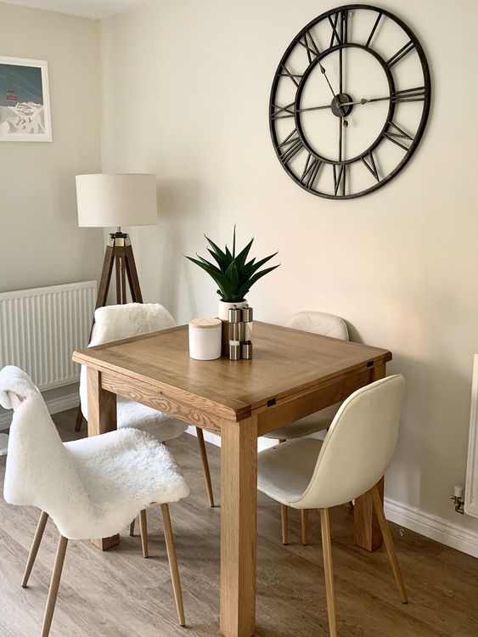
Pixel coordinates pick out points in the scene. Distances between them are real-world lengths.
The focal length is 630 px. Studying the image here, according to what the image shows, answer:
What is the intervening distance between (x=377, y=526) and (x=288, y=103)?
6.21 feet

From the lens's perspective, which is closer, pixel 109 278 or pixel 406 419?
pixel 406 419

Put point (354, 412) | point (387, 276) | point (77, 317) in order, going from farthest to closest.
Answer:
point (77, 317) > point (387, 276) > point (354, 412)

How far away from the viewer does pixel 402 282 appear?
2662 millimetres

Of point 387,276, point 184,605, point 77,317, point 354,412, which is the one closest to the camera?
point 354,412

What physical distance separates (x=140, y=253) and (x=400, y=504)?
6.80 ft

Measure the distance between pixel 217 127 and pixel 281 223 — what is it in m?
0.66

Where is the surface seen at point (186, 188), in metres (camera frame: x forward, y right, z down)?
(3.50, -0.30, -0.74)

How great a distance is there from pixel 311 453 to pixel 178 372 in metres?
0.58

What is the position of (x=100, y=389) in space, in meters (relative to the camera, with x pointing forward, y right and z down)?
(2.47, -0.54, 0.28)

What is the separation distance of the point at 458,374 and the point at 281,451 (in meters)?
0.78

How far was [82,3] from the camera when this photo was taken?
344cm

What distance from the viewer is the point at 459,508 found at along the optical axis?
8.56 ft

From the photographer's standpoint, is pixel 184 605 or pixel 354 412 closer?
pixel 354 412

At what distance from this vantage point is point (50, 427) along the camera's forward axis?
1.87m

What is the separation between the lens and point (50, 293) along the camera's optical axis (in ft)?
12.1

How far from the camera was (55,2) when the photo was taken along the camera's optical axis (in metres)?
3.42

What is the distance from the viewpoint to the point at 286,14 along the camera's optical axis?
2855mm

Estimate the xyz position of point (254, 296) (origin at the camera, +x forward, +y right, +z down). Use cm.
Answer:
(324, 8, -11)

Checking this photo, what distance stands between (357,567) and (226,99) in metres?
2.26

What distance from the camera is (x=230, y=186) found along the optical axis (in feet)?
10.7

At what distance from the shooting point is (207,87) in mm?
3278

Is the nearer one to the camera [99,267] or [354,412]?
[354,412]
